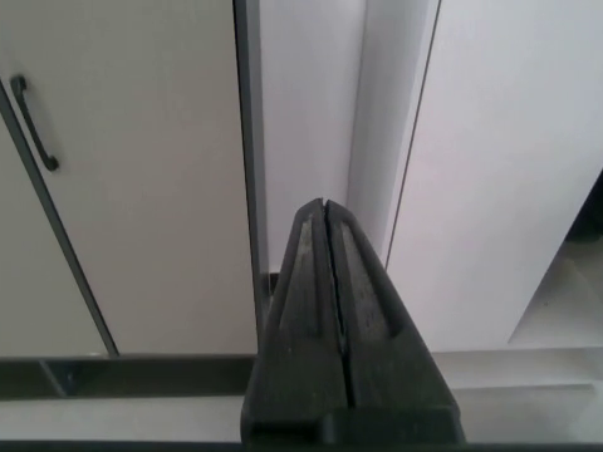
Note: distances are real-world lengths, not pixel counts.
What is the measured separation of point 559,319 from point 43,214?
2.514 ft

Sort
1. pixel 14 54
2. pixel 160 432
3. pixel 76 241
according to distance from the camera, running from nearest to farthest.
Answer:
pixel 14 54 → pixel 76 241 → pixel 160 432

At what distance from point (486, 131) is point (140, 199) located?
1.189 feet

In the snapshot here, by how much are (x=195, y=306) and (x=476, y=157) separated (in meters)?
0.39

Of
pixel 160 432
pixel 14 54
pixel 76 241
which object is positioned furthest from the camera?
pixel 160 432

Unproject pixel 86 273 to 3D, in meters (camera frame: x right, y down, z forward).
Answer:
(-0.268, 0.058, 0.502)

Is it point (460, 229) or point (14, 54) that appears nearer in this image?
point (14, 54)

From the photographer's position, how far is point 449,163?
438 mm

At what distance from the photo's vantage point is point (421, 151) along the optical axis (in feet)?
1.41

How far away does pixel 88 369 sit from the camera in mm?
695

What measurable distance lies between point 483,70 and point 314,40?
255 millimetres

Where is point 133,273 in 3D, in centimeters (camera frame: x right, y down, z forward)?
(-21.0, 5.9, 50.8)

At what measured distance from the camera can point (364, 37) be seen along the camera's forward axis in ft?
1.84

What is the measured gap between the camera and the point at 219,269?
51.4cm

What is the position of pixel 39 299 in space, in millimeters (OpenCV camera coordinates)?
(-342, 96, 524)

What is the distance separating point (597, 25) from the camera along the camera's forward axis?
0.36 m

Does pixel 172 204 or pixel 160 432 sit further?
pixel 160 432

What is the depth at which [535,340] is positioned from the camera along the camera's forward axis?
0.65 m

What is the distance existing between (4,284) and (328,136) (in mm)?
497

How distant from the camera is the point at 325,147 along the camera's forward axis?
68.4 centimetres

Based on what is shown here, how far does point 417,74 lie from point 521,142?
13.9cm

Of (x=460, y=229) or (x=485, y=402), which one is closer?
(x=460, y=229)

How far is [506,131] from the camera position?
1.364ft
